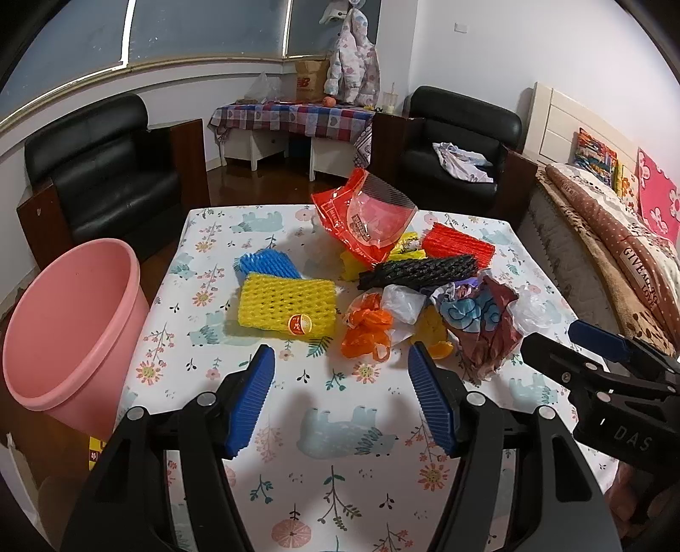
**Question:** please estimate depth for the red plastic bag located at <361, 219>
Use mm.
**Answer:** 250 millimeters

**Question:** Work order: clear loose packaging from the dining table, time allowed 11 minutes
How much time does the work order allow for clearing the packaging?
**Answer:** 11 minutes

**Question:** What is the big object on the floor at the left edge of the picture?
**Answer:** A pink plastic bin

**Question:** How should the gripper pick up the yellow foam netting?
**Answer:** Pinch it gently, since it's soft and squashes easily.

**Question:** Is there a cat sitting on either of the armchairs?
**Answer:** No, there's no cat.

**Question:** Which would the camera see as farther away: the spot at <392, 270> or the spot at <415, 196>?
**Answer:** the spot at <415, 196>

